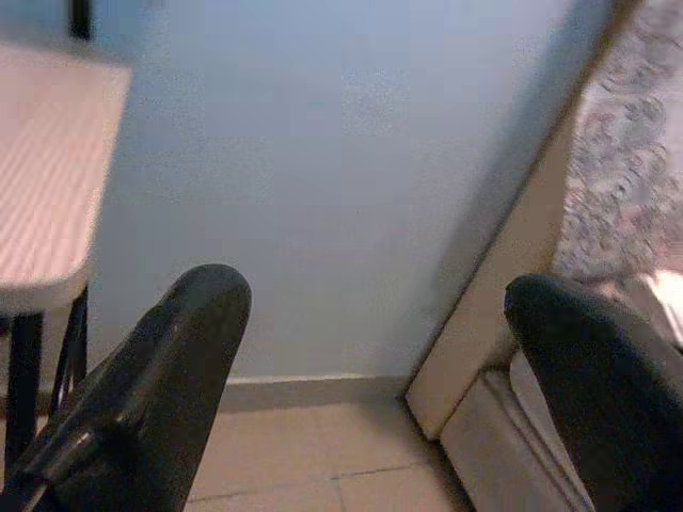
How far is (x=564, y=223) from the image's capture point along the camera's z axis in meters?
0.639

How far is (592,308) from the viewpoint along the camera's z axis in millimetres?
78

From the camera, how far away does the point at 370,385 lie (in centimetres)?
99.9

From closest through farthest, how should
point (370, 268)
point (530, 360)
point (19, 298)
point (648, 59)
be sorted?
point (530, 360)
point (19, 298)
point (648, 59)
point (370, 268)

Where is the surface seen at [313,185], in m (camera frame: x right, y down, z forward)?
(-0.048, -0.107, 0.659)

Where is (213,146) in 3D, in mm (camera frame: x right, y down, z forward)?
(-171, -143, 568)

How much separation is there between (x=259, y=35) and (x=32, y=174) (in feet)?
1.227

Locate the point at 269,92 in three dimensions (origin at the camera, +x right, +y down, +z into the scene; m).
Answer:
(-0.096, -0.208, 0.552)

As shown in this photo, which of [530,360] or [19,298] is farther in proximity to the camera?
[19,298]

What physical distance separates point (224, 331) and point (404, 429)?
989 millimetres

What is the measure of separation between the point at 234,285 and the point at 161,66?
0.489 metres

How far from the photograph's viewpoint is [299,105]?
0.576 metres

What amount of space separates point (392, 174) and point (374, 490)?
24.12 inches

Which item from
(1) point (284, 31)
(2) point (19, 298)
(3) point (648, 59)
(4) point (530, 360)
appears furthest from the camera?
(3) point (648, 59)

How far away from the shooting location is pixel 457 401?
0.899 meters

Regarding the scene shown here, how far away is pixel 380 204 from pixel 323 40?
278 millimetres

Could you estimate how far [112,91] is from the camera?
33.7cm

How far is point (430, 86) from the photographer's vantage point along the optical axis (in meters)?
0.623

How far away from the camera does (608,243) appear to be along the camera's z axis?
649 mm

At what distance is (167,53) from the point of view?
1.583 feet

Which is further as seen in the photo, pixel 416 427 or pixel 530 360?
pixel 416 427

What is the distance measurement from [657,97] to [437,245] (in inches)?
15.84
